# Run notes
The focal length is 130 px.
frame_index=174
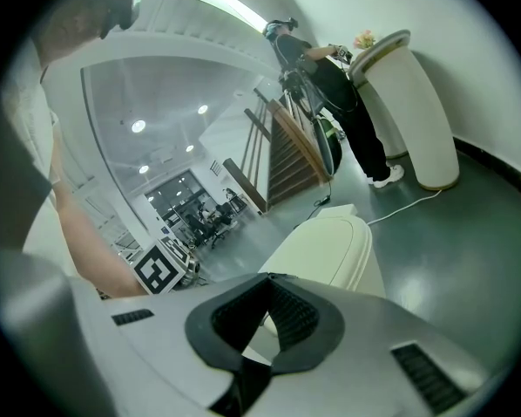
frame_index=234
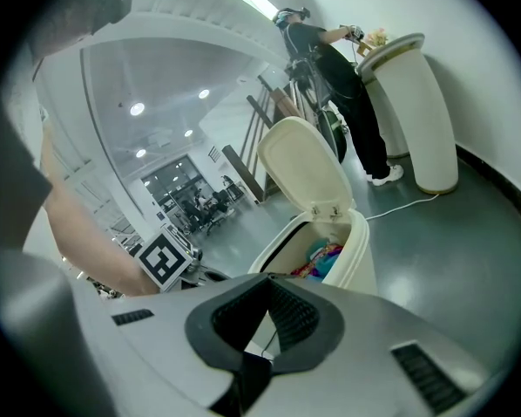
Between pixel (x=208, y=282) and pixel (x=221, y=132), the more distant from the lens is pixel (x=221, y=132).
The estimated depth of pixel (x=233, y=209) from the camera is 3.97 m.
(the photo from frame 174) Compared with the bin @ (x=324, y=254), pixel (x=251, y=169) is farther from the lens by 2.61 m.
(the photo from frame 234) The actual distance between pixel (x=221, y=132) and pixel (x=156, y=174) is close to 5.56 m.
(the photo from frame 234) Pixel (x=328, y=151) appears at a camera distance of 0.22 m.
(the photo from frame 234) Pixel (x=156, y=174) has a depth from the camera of 5.69 m.
